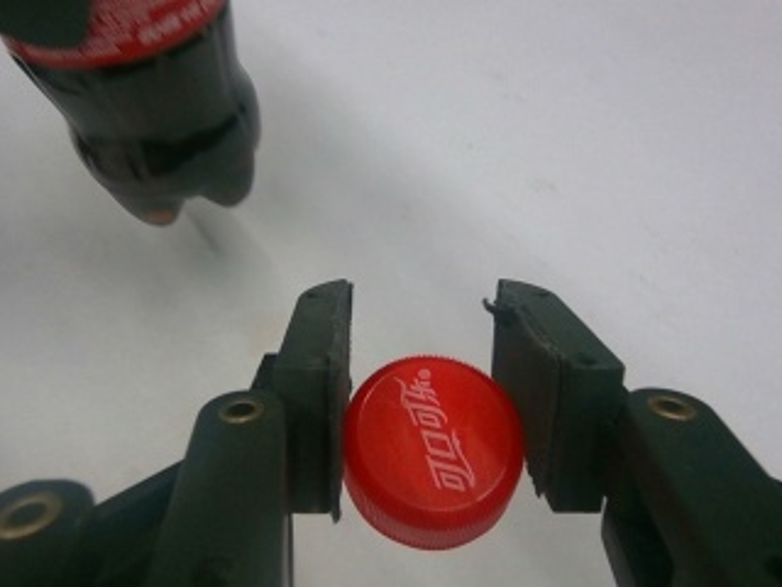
Is the 50 mm opening of the gripper wide enough for the red screw cap at x=433, y=446?
A) No
B) Yes
Answer: B)
To bring the red screw cap at x=433, y=446 to the bottle, is the motion to the right or to the left in the image?
A) left
B) right
Answer: A)
To reach the bottle, which vertical direction in the picture must the red screw cap at x=433, y=446 travel?
A) down
B) up
Answer: B)
